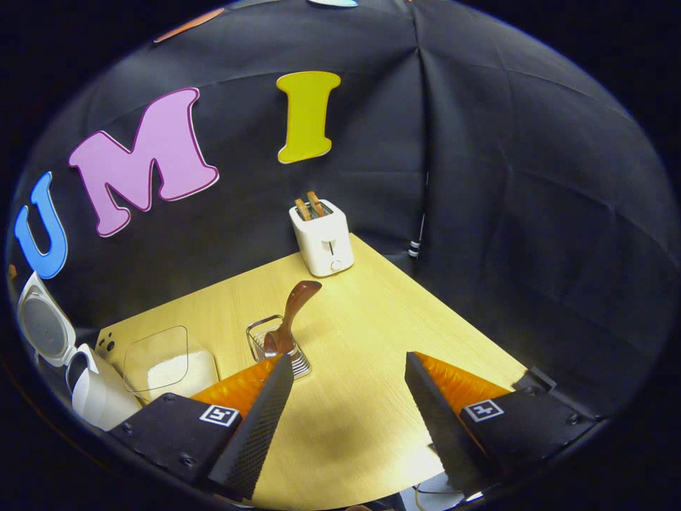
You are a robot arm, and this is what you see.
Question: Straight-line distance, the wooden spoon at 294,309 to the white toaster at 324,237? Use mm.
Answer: 266 mm.

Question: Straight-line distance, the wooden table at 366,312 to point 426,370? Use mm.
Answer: 368 mm.

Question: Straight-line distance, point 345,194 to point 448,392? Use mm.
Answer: 674 mm.

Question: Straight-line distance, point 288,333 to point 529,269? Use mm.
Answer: 607 mm.

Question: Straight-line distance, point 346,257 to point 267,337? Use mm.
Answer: 316 mm.

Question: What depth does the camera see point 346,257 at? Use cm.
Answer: 58.7 cm.

